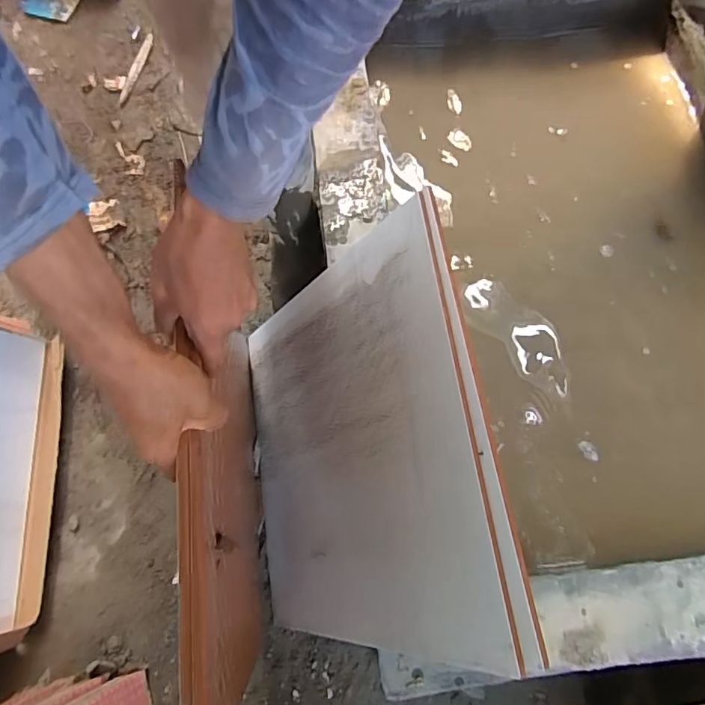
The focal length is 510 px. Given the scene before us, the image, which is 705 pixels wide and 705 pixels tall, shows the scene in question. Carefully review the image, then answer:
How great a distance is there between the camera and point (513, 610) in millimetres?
461

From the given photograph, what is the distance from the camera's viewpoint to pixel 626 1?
105.9cm

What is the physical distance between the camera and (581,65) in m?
1.081

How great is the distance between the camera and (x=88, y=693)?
29.63 inches

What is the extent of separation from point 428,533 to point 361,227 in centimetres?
48.5

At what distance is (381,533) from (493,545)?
0.178 metres

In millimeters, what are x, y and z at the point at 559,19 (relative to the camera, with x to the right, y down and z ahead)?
(435, -700, 1064)

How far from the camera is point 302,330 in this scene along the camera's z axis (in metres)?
0.809

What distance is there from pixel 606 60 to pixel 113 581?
141.6 centimetres

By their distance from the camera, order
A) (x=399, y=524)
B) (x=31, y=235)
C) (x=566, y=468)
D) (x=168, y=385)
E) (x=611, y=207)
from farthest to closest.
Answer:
(x=611, y=207)
(x=566, y=468)
(x=399, y=524)
(x=168, y=385)
(x=31, y=235)

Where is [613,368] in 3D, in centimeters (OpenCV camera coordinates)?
(43.3, 2.7, 84.0)

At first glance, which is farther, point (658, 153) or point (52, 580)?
point (658, 153)

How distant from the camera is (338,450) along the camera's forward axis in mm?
706

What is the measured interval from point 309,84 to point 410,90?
782 millimetres

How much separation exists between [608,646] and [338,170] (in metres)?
0.783

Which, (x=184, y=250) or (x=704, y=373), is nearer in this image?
(x=184, y=250)

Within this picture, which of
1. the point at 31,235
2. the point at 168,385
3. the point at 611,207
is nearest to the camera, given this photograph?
the point at 31,235

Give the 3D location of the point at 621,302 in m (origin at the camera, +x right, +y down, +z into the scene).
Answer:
(0.456, -0.084, 0.859)

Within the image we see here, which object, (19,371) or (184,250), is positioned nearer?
(184,250)

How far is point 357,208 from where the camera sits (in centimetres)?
82.6

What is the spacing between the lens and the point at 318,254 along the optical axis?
0.962m

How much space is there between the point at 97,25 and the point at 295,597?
4.592 feet

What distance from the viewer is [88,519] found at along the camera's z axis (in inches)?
35.33
